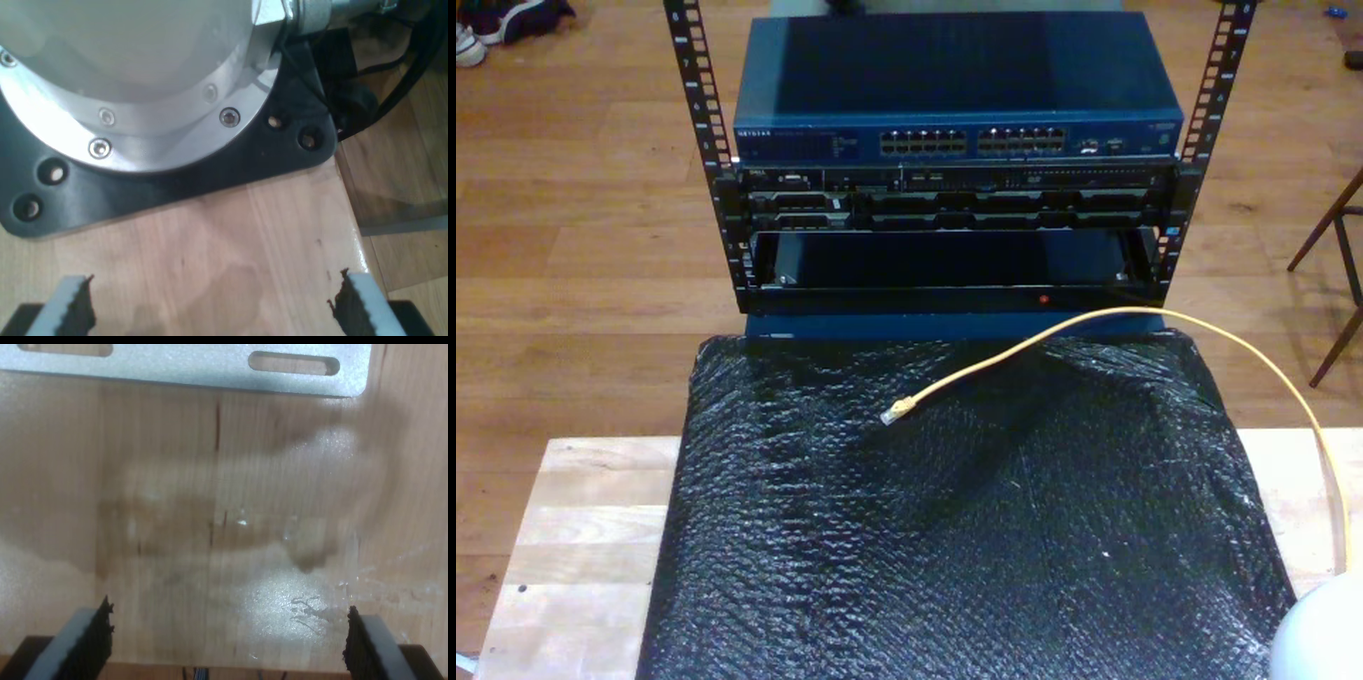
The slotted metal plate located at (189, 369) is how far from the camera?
about 0.148 m
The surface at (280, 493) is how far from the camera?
about 0.164 m
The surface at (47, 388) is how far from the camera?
about 0.150 m
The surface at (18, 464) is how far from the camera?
about 0.156 m
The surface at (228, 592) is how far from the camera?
about 0.173 m
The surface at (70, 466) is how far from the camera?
about 0.157 m
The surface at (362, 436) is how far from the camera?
about 0.160 m
